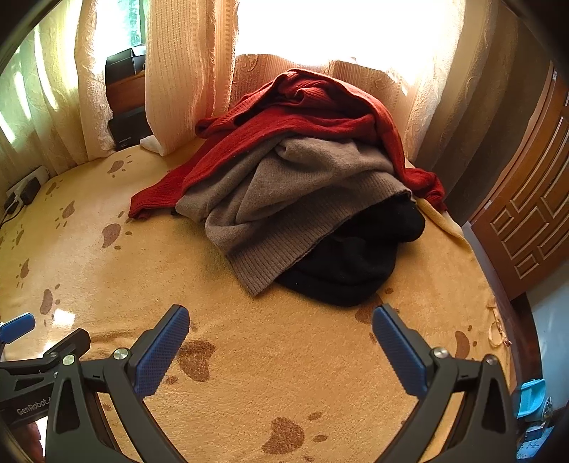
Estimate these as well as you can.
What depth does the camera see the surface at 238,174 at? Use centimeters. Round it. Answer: 23
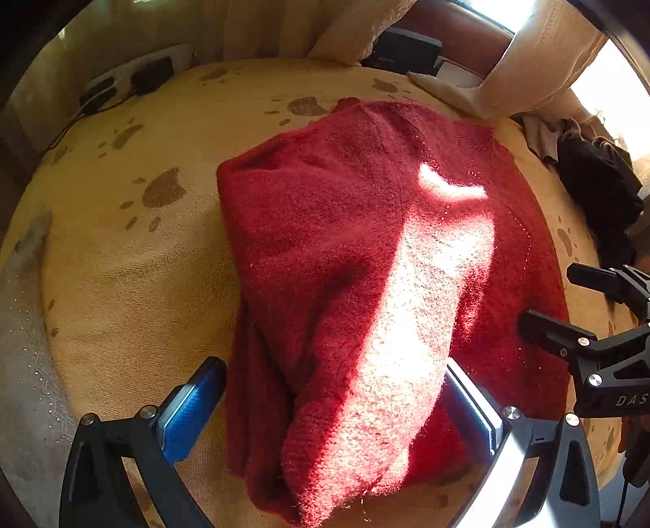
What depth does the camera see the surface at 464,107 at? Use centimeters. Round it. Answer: 24
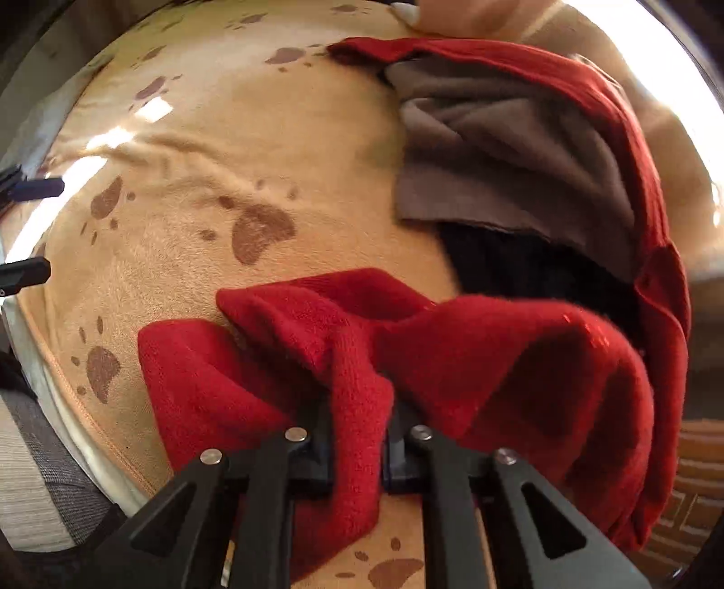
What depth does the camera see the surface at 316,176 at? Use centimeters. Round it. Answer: 18
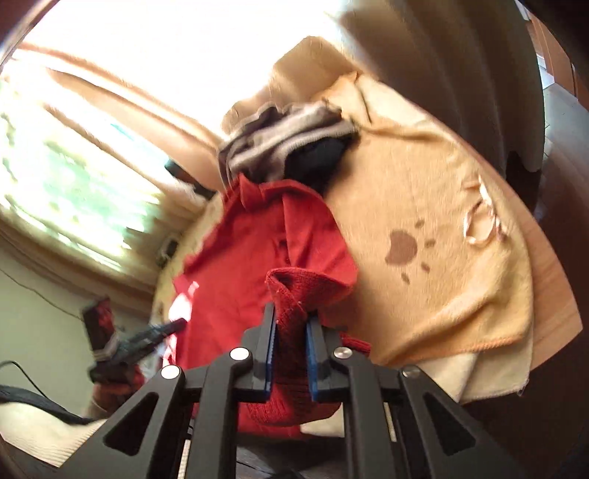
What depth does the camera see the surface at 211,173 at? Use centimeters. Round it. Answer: 59
